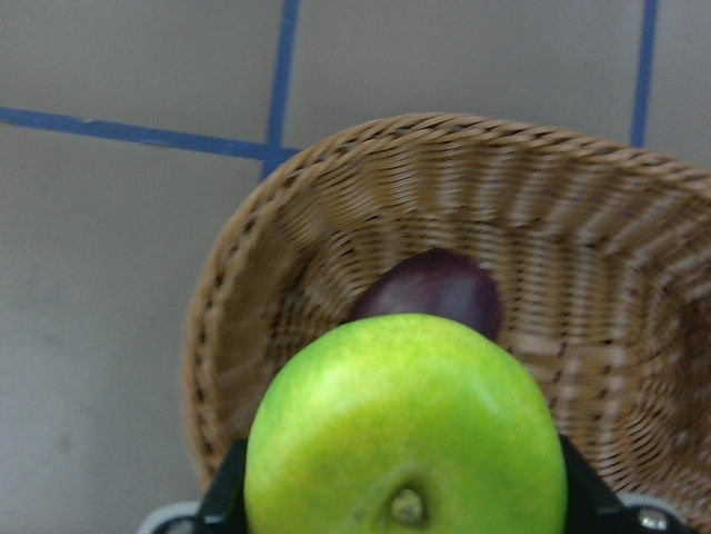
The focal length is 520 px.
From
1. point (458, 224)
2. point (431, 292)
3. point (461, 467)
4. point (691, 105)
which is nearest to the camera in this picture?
point (461, 467)

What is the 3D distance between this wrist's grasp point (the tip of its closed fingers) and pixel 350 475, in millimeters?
47

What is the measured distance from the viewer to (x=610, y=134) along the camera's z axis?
1.107 ft

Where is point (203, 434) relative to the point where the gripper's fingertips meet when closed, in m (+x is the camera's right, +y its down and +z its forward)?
(-0.082, 0.018, 0.075)

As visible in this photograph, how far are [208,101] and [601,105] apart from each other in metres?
0.25

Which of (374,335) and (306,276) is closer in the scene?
(374,335)

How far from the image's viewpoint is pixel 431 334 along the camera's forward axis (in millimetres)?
133

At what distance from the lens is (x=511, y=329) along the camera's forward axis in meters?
0.31

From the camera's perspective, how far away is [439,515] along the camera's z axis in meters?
0.12

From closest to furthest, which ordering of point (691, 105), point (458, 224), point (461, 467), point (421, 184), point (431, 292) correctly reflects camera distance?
point (461, 467)
point (431, 292)
point (421, 184)
point (458, 224)
point (691, 105)

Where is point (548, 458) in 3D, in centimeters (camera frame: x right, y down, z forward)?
(4.5, 4.5, 12.2)

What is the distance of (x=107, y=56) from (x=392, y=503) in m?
0.30

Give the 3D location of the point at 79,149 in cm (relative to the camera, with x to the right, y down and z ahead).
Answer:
(-16.1, -6.8, 29.9)

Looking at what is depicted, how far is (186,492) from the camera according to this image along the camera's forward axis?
300 mm

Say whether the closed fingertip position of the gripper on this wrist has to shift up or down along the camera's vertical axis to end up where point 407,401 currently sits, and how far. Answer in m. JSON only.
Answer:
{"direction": "up", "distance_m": 0.027}

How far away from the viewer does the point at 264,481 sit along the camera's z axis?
0.392 feet

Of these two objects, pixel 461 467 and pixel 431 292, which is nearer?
pixel 461 467

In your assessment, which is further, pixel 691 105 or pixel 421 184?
pixel 691 105

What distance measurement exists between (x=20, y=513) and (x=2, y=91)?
0.24 metres

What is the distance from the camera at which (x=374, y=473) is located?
0.383 feet

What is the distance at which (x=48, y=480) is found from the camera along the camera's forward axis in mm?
291

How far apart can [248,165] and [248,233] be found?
0.08 m

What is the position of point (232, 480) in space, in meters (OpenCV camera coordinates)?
(-0.030, 0.051, 0.125)

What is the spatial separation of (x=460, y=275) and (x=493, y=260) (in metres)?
0.06

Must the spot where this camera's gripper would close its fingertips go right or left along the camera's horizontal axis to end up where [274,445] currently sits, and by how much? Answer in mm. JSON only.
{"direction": "left", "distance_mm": 31}

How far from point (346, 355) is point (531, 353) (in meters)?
0.22

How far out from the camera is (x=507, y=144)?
0.27 meters
